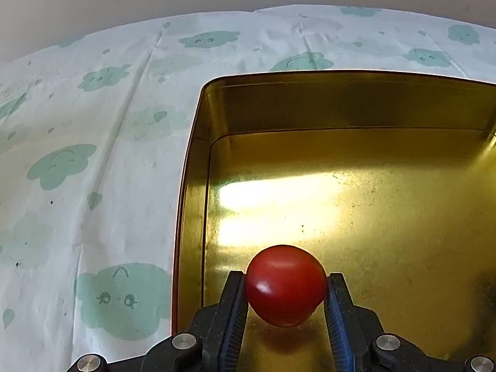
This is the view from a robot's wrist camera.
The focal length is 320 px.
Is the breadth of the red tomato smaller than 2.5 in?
yes
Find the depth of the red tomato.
approximately 4.2 in
